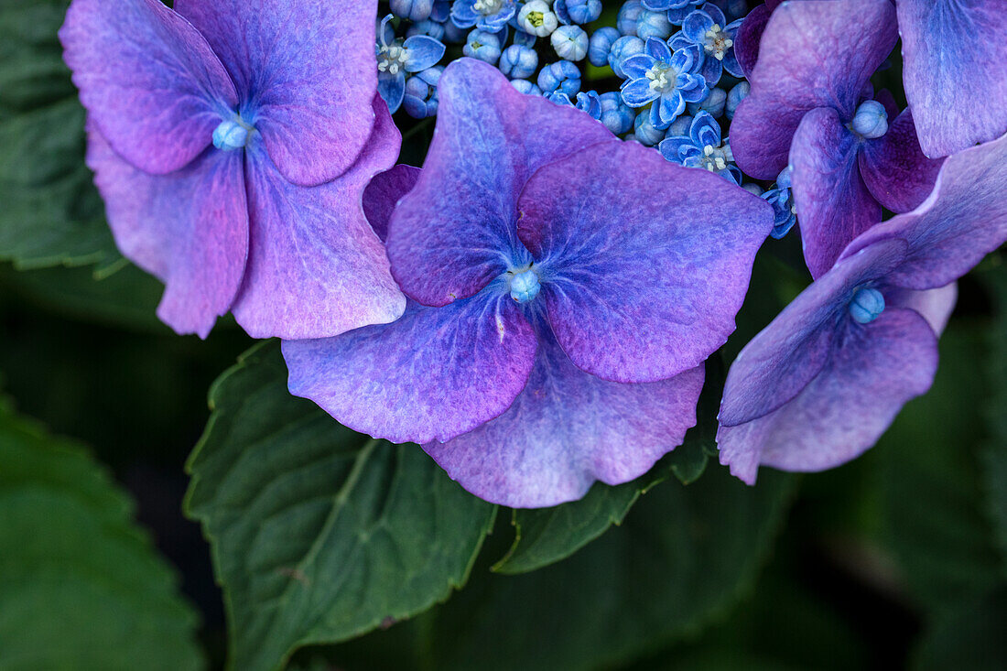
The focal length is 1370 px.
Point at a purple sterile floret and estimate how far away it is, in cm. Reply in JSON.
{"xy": [541, 300], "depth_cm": 13.4}
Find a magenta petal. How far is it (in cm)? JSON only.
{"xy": [570, 434], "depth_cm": 13.6}
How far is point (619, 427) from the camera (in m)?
0.135
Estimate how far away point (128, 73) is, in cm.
13.1
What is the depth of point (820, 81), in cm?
12.4
